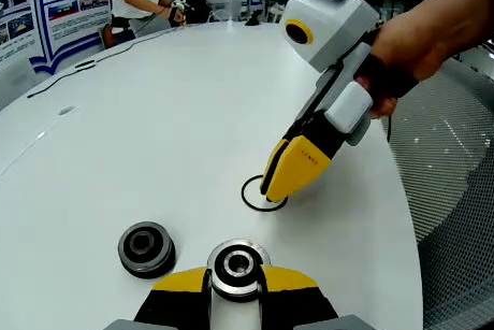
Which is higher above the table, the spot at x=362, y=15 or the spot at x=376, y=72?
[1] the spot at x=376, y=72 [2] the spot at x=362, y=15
2
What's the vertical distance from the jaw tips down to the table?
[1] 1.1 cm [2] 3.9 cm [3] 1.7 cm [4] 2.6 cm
2
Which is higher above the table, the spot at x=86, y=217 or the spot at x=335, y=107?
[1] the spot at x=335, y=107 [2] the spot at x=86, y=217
1
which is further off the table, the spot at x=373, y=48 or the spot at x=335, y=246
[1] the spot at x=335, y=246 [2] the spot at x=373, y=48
2
